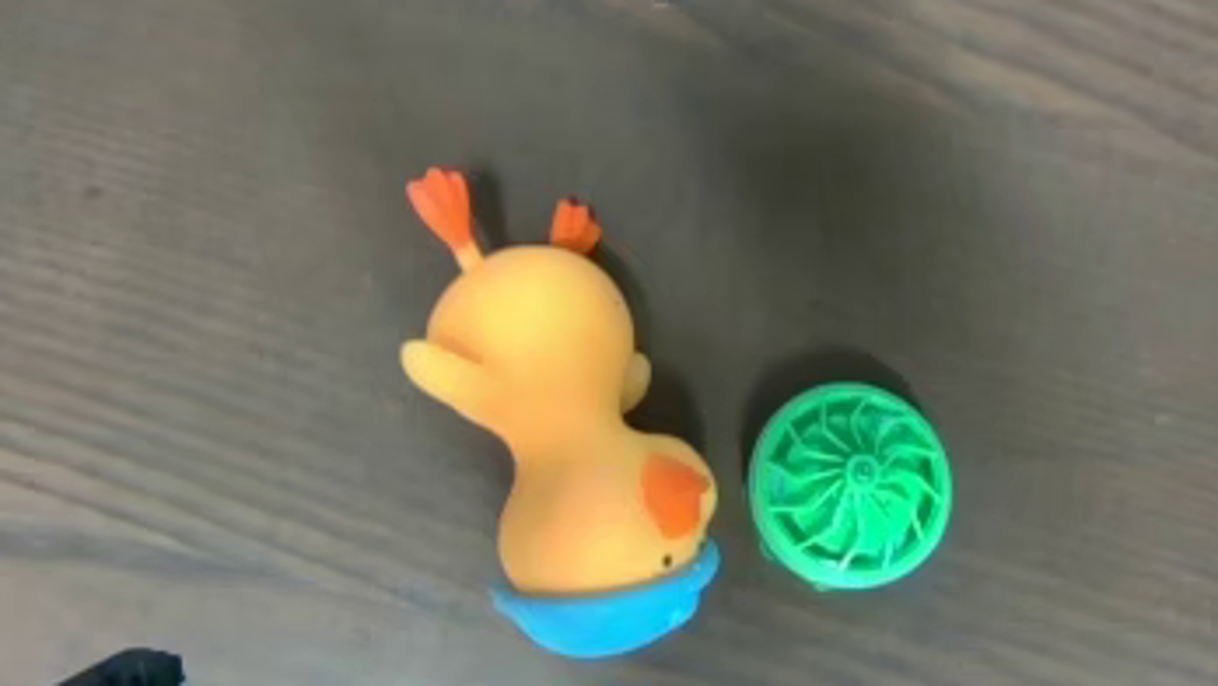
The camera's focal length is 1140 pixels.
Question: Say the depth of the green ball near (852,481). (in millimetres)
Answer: 281 millimetres.

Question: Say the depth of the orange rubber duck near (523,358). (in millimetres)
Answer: 268 millimetres.

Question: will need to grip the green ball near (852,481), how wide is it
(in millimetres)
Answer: 50 millimetres.

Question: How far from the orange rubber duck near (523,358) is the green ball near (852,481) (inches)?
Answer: 3.4 inches.

